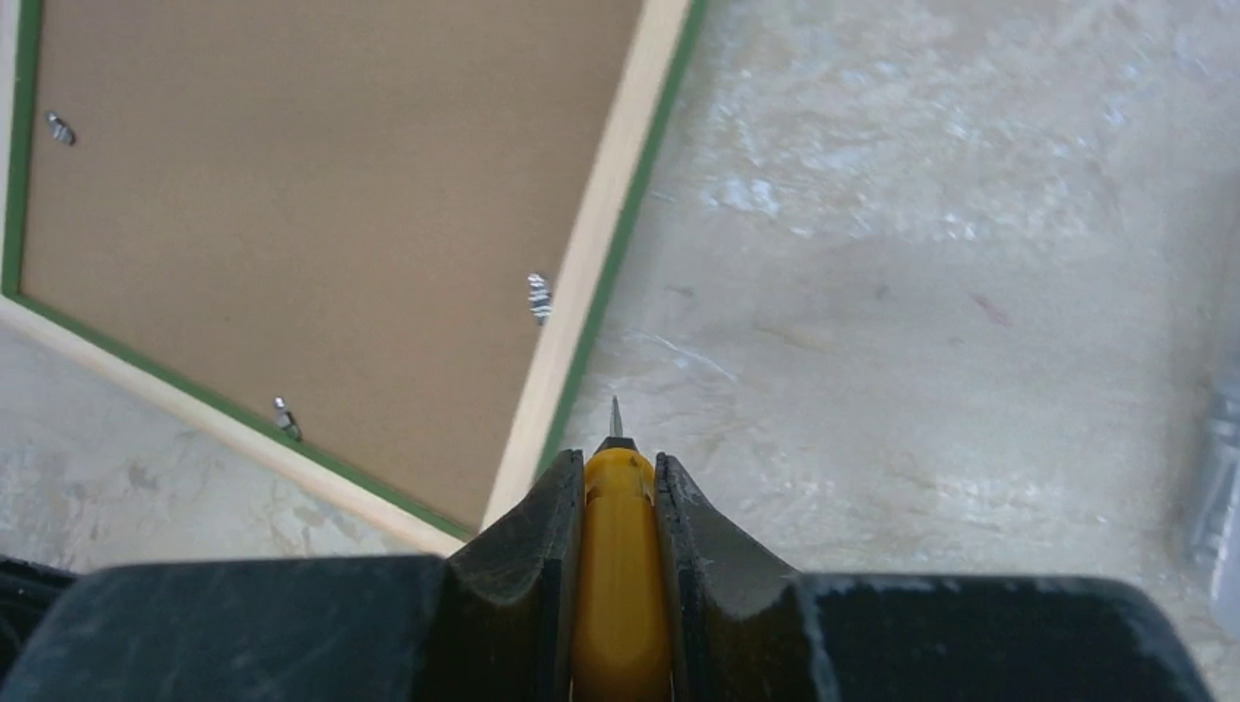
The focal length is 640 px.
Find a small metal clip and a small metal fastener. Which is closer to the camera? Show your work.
Small metal clip: at (540, 288), depth: about 25.5 cm
Small metal fastener: at (62, 132), depth: about 31.7 cm
Compare the depths: 25.5 < 31.7
Closer: small metal clip
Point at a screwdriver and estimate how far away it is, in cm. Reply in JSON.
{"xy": [622, 635], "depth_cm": 8.5}
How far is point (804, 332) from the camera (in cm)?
23.5
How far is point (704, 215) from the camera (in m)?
0.239
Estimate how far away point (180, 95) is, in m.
0.291
